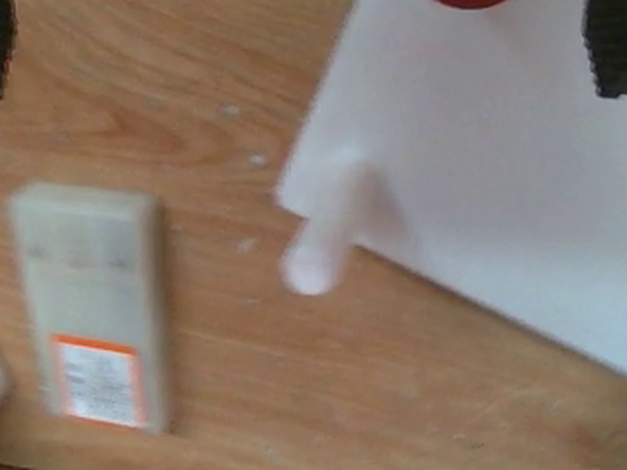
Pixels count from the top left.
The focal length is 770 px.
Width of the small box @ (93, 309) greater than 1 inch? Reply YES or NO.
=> YES
